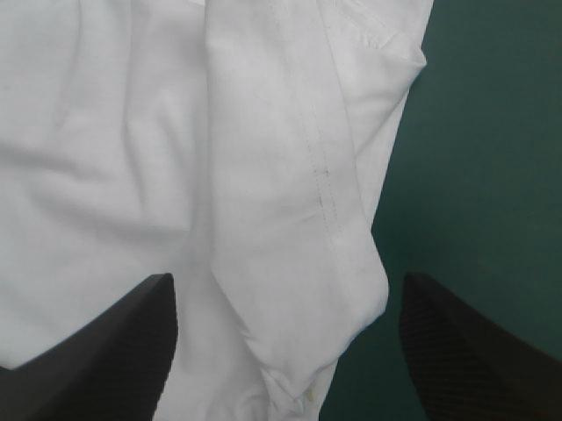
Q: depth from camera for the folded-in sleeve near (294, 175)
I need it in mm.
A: Roughly 232 mm.
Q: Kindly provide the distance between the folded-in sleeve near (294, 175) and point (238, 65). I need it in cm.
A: They're about 7 cm apart.
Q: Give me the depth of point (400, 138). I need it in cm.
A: Somewhere near 23 cm.
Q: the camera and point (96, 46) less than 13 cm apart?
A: no
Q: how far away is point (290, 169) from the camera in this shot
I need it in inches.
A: It's roughly 9 in from the lens.
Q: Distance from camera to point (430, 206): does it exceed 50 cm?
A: no
